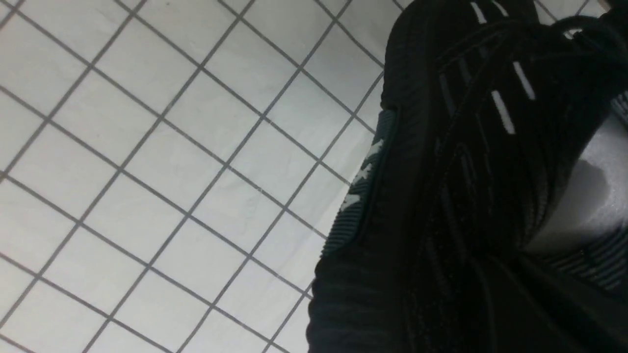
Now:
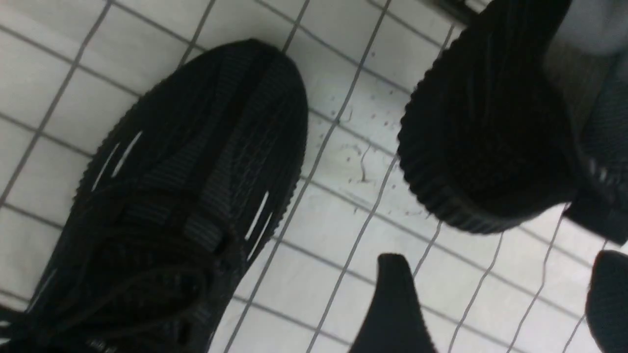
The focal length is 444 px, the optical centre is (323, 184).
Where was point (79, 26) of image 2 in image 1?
out of view
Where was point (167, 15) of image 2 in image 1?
out of view
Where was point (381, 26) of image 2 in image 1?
out of view
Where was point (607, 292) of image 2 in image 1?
on the gripper
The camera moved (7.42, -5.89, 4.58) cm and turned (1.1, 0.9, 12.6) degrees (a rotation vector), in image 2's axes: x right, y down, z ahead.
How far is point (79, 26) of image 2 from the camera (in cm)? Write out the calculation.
In image 1: out of view, so can't triangulate
Depth by eye ≈ 24.1 cm
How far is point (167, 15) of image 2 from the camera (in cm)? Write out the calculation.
In image 1: out of view, so can't triangulate
Depth by eye ≈ 25.3 cm
